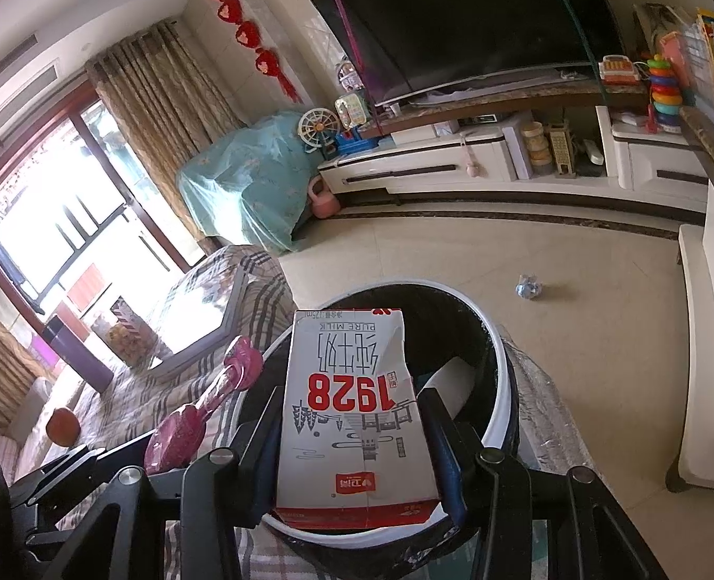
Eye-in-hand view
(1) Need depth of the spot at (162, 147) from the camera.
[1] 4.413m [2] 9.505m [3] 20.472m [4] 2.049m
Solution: [4]
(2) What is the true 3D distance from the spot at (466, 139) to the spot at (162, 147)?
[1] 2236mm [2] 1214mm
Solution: [1]
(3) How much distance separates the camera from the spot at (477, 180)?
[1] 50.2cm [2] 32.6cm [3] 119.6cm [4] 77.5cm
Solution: [3]
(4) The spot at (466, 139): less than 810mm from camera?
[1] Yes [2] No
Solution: [2]
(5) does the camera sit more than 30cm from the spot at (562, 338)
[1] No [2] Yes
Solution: [2]
